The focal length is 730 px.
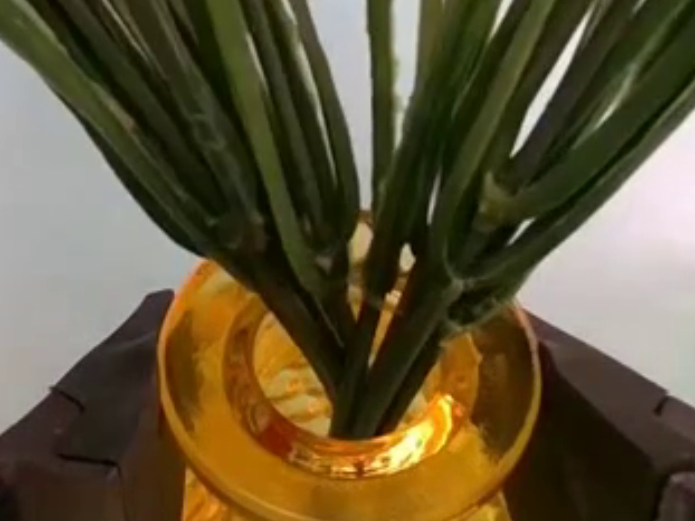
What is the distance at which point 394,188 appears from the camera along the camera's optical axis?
0.243ft

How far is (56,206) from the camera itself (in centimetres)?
19.3

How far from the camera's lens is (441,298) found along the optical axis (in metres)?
0.08

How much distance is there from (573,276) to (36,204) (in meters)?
0.15

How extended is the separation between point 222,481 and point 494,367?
0.04 metres

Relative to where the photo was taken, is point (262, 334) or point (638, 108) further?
point (262, 334)

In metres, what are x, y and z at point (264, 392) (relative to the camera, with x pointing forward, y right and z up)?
(0.089, -0.010, -0.016)

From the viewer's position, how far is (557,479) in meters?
0.08

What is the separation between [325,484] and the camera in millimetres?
84

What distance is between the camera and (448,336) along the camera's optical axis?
0.08 meters

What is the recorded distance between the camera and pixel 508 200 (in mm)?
69

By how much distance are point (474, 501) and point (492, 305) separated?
0.90 inches

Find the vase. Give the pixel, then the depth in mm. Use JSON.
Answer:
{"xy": [349, 459], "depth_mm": 86}

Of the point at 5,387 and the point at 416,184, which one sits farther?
the point at 5,387

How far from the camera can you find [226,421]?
86 mm

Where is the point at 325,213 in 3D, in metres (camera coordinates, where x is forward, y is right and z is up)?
(0.077, -0.002, 0.005)

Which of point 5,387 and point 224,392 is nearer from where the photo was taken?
point 224,392
